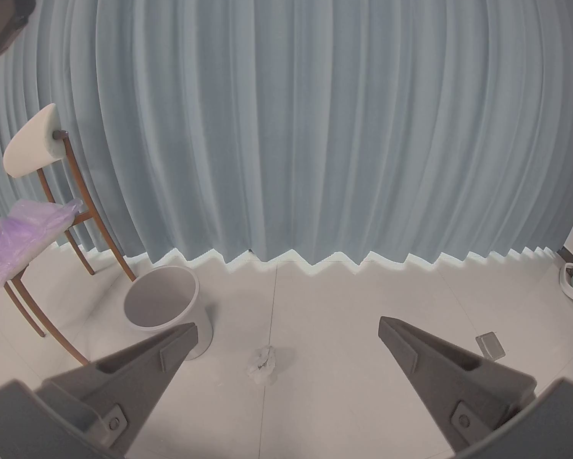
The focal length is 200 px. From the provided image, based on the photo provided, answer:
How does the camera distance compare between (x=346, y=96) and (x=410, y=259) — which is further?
(x=410, y=259)

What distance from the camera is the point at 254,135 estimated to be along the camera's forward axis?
0.559 m

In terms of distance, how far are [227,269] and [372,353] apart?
0.645 metres

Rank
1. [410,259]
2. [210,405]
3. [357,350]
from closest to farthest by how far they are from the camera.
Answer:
[210,405]
[357,350]
[410,259]

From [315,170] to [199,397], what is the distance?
0.764 m

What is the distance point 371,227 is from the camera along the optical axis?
0.724 m

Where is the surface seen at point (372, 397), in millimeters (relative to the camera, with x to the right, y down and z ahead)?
(227, 449, 406)

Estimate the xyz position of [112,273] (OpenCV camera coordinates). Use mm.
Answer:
(-876, 219, 789)

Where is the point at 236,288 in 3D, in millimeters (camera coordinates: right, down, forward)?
(-197, 234, 756)

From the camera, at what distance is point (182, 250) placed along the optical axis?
2.739ft

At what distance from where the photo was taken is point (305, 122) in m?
0.570

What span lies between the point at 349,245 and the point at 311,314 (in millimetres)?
324

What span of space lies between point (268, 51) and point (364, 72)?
285 mm

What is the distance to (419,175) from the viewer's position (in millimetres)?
594

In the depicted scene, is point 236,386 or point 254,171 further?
point 254,171

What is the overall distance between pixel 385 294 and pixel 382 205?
1.092 feet

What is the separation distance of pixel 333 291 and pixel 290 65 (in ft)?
2.559

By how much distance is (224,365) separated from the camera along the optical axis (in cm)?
50.8

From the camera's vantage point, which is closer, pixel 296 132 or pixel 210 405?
pixel 210 405

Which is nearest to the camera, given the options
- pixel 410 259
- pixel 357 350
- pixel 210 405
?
pixel 210 405

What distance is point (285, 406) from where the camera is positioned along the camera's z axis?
0.413m

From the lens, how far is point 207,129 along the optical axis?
562 millimetres

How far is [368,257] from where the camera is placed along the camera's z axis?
0.848m
